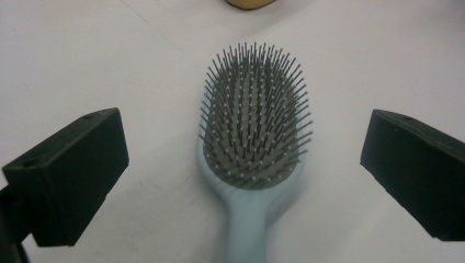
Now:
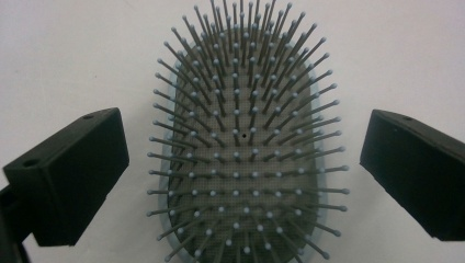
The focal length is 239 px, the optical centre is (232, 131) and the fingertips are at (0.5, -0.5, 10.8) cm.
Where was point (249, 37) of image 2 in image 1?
[260, 69]
